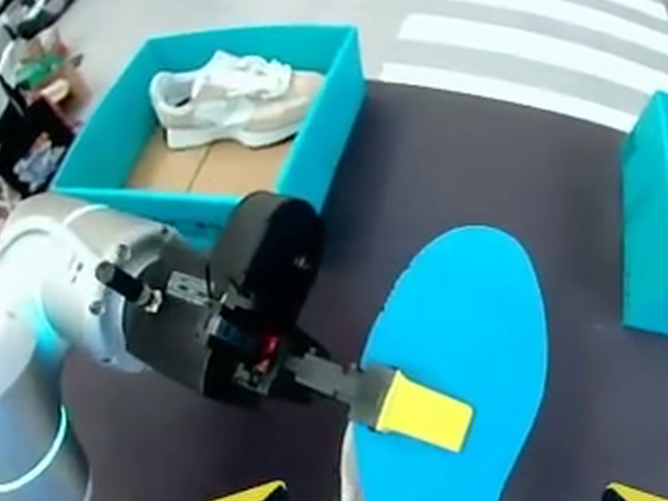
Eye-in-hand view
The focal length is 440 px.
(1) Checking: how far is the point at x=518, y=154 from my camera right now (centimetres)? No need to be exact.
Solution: ~57 cm.
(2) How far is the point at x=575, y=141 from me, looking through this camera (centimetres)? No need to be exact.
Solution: ~57 cm.
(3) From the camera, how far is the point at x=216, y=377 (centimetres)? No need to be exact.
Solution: ~19 cm.
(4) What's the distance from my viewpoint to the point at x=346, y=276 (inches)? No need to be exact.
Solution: ~21 in.
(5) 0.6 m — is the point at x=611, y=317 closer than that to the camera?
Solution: Yep.
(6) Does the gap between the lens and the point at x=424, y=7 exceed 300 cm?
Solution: Nope.
